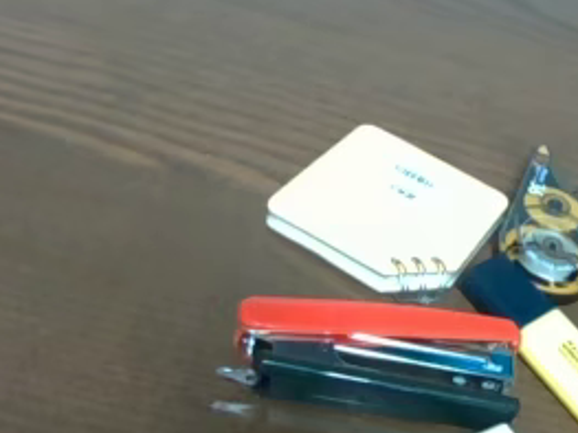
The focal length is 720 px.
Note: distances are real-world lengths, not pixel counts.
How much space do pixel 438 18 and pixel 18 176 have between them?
0.867 ft

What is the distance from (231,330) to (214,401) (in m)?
0.030

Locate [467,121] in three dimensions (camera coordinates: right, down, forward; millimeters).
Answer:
(95, -50, 373)

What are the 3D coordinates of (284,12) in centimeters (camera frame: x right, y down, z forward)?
(0.0, -11.7, 42.6)

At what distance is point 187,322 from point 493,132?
0.195 meters

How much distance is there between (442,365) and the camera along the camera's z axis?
0.241 m

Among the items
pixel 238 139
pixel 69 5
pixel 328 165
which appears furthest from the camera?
pixel 69 5

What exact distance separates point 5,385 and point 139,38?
0.205 m

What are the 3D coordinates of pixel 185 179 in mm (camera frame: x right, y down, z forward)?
(-42, -15, 320)

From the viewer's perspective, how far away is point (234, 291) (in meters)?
0.279

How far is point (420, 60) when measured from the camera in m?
0.409

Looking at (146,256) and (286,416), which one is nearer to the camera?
(286,416)

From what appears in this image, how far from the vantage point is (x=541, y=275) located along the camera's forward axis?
0.285 metres

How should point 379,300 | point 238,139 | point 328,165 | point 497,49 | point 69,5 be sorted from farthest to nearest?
point 497,49 → point 69,5 → point 238,139 → point 328,165 → point 379,300

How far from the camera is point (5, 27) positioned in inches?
15.08

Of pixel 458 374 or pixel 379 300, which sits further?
pixel 379 300

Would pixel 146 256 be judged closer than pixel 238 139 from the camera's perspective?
Yes

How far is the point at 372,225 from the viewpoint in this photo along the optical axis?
294 millimetres

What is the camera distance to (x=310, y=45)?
405mm

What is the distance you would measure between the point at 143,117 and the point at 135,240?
76mm

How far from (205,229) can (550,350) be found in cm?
14.5

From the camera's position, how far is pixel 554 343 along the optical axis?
25.4 cm

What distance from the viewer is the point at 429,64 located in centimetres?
40.9
